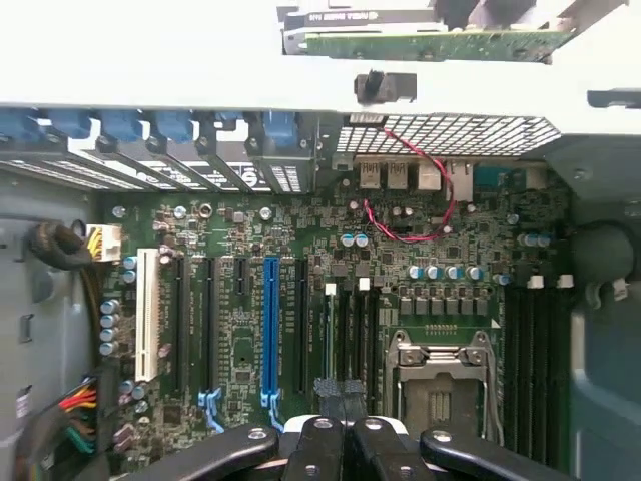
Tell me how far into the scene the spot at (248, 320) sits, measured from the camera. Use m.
0.271
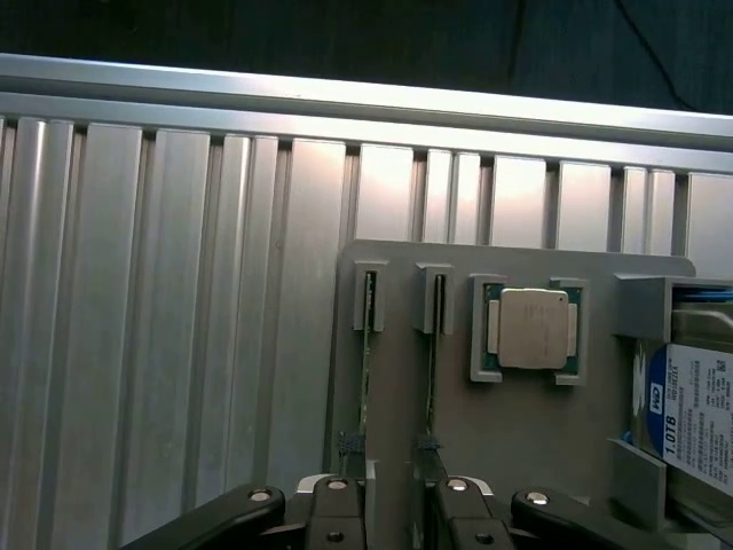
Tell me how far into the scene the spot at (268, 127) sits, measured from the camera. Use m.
0.263
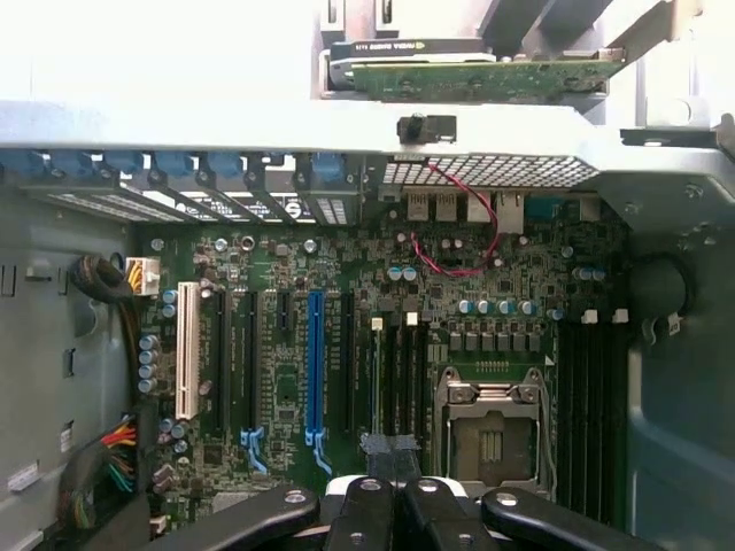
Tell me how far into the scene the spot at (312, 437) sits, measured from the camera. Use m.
0.287
